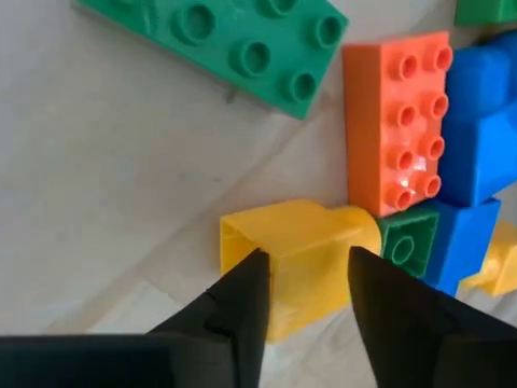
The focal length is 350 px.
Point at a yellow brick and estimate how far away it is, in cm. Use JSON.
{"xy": [288, 253], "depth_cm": 9.6}
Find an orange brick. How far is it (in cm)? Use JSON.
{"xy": [400, 119], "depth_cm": 11.6}
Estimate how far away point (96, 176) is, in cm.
9.5
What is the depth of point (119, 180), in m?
0.099
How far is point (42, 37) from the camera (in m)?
0.078
